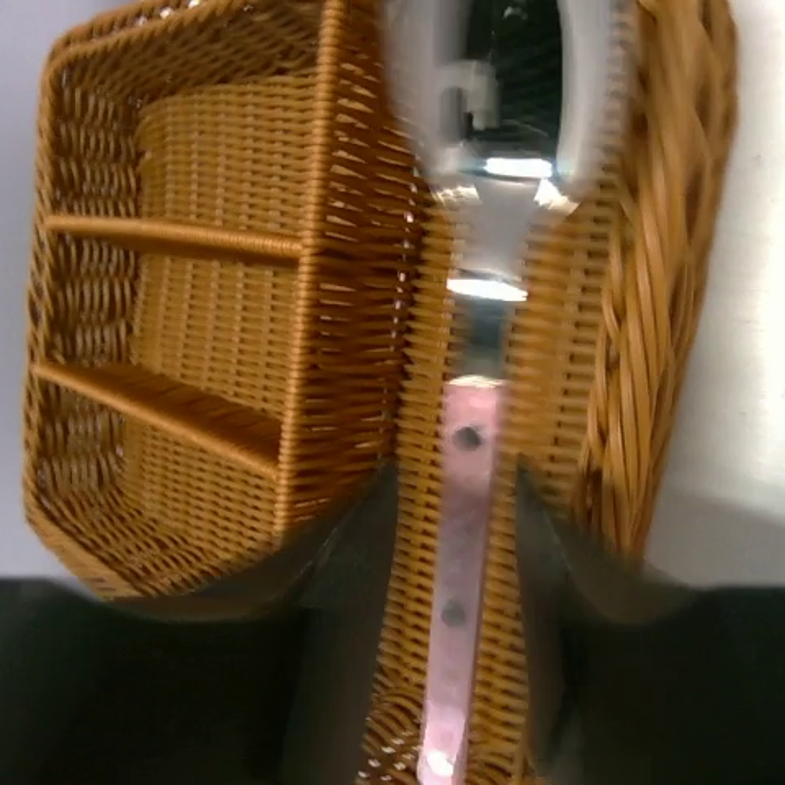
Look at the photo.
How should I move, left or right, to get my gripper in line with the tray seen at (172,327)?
left
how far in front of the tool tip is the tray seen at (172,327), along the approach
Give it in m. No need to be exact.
0.20
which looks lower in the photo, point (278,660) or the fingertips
point (278,660)
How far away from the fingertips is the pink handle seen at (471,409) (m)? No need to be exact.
0.02
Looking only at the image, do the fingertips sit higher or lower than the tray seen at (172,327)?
lower
